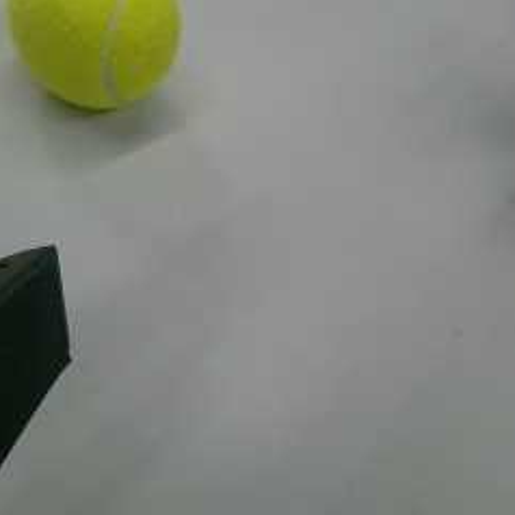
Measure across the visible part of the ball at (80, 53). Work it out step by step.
Real span: about 6.0 cm
Edges: (18, 53), (176, 53)
Span in pixels = 176 - 18 = 158 px
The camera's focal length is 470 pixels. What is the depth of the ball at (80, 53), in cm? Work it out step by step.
Depth = focal length * real span / span in pixels = 470 * 6.0 / 158 = 17.8 cm
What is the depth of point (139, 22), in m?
0.169
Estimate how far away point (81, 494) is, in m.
0.142
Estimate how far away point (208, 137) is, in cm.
22.5
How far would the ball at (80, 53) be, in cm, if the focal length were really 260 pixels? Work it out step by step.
Depth = focal length * real span / span in pixels = 260 * 6.0 / 158 = 9.9 cm
